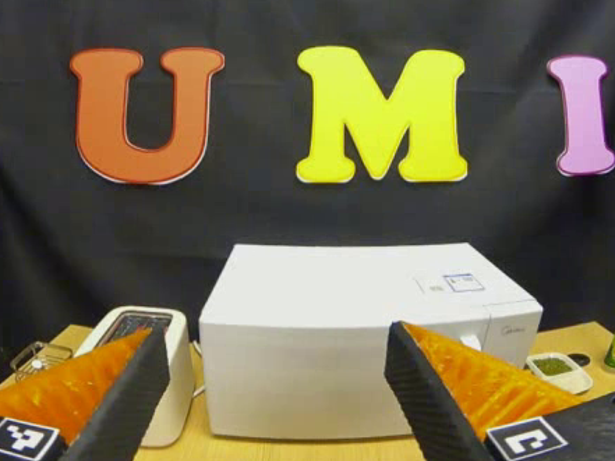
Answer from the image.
<question>Is the spot at pixel 140,110 less than 40 centimetres out from the lens?</question>
<answer>no</answer>
<question>Please determine whether the spot at pixel 504,144 is closer to the camera than the spot at pixel 300,403.</question>
<answer>no</answer>
<question>Compare the depth of the spot at pixel 367,401 and the spot at pixel 148,113; which is closer to the camera?</question>
<answer>the spot at pixel 367,401</answer>
<question>Estimate how far from the lens the spot at pixel 315,379 is. Give it in cm.</question>
<answer>48.2 centimetres</answer>
<question>I'd like the distance from the camera to the spot at pixel 445,98. Give it in cm.</question>
<answer>79.4 centimetres</answer>
